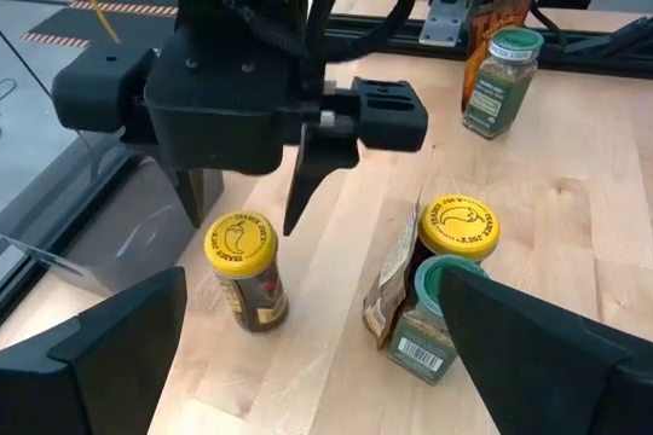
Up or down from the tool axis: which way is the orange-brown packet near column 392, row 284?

down

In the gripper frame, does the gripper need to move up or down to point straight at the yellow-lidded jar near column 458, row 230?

down

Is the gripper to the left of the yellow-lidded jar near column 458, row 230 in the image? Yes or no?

yes

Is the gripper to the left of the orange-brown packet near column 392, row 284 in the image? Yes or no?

yes

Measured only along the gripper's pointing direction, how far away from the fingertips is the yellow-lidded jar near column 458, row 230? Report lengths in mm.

134 mm

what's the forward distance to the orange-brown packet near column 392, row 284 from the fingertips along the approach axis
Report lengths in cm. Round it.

13 cm

